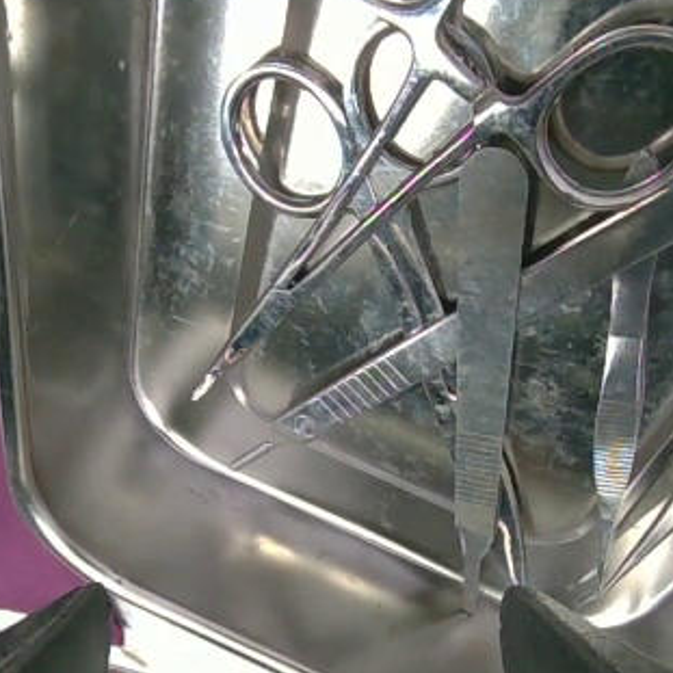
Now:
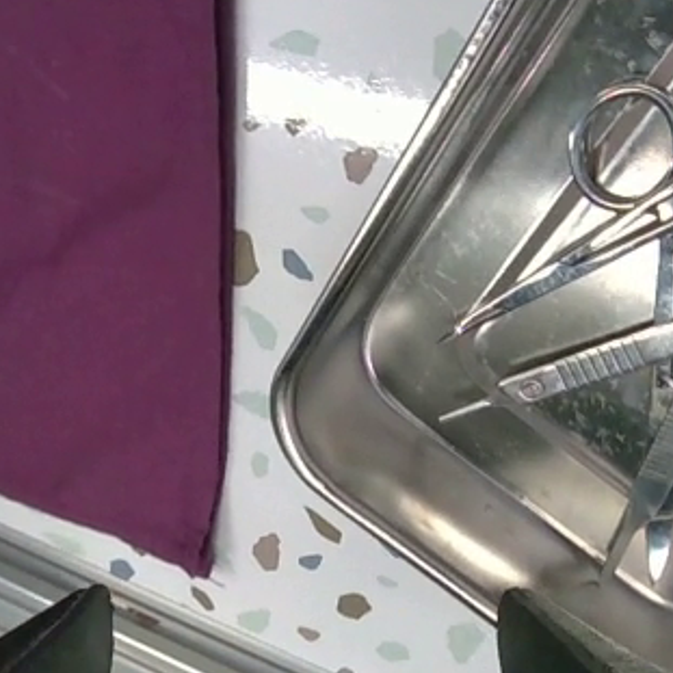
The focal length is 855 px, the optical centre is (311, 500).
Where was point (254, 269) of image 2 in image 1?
hidden
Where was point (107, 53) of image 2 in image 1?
out of view
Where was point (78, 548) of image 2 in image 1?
hidden
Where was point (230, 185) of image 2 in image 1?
out of view
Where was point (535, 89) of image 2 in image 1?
[168, 92]
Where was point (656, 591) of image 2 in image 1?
hidden
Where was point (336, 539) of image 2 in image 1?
hidden
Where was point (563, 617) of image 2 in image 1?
on the gripper
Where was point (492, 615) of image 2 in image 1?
out of view
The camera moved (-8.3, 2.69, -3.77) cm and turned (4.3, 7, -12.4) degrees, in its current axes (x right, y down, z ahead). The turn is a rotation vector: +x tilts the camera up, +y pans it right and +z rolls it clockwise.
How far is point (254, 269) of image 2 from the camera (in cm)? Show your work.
Same point in image 1: hidden, so can't triangulate
Depth by eye ≈ 26.4 cm
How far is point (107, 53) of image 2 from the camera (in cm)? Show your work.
Same point in image 1: out of view, so can't triangulate
Depth by eye ≈ 24.0 cm
